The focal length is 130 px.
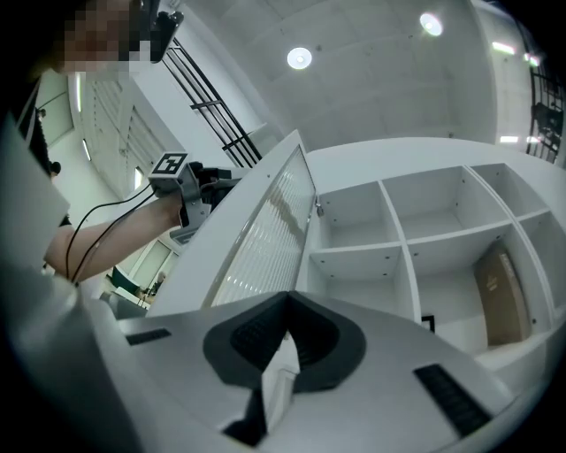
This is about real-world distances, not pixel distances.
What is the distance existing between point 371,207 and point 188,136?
180.8 cm

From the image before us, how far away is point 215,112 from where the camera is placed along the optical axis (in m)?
1.608

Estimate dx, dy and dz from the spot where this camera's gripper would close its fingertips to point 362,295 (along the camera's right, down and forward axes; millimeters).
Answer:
(285, 211, 319)

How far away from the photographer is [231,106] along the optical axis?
2101 mm

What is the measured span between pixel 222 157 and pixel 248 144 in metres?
0.976

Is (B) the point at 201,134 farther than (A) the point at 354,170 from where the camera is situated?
Yes

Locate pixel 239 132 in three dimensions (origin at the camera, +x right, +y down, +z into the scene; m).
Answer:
(-0.882, -1.694, 2.058)

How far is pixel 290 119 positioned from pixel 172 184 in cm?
467.4

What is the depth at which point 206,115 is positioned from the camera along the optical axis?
1.482m

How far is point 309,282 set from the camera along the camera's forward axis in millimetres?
369

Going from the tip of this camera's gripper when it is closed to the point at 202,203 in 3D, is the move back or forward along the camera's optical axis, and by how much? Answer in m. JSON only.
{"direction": "forward", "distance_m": 0.078}

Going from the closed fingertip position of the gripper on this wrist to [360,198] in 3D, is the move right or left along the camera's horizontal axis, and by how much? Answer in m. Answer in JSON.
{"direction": "right", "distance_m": 0.330}

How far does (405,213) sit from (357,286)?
1.417 ft

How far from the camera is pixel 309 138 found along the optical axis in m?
3.983

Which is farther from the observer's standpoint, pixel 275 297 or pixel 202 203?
pixel 202 203

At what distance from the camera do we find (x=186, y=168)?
0.171 meters

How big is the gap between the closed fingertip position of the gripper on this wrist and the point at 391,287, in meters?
0.504

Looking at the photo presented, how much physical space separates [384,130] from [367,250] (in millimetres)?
4874

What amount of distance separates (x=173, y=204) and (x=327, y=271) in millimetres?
481

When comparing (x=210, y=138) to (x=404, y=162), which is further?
(x=210, y=138)

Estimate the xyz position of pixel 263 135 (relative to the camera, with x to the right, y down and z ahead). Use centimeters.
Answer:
(-66.0, -249.2, 327.2)

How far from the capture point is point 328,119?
10.986ft

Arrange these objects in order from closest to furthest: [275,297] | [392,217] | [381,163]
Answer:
[275,297], [392,217], [381,163]

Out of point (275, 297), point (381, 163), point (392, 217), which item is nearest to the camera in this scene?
point (275, 297)

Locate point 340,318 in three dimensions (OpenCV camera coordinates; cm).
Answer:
(3.0, 5.2, 6.3)

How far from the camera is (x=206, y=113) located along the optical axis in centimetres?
148.6

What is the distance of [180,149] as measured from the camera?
3.576 ft
